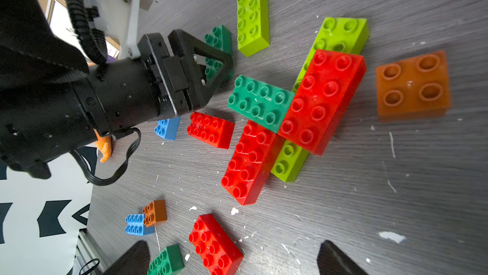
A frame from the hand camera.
Operator: Suppose a light puff of air blows the square orange brick at <413, 85> slightly toward the camera's left. Do the square orange brick at <413, 85> and the dark green side brick at <259, 100> end up closer together or further apart?
Robot: closer together
Operator: Slicing the image top to bottom at a point between the red top brick at <322, 100> and the square orange brick at <413, 85>, would the square orange brick at <413, 85> be in the right or left half?
Robot: right
Operator: Suppose the robot wants the lime bottom brick at <340, 31> to leave its view as fast as possible. Should it rotate the camera right or left?
Robot: left
Operator: Asked which side of the dark green side brick at <259, 100> the lime bottom brick at <340, 31> is on, which answer would be a lie, left or right?
Robot: left
Operator: Starting a slow upward pan at the bottom of the picture, which would a viewer see before the other: the lime bottom brick at <340, 31> or the square orange brick at <413, 85>?
Robot: the square orange brick
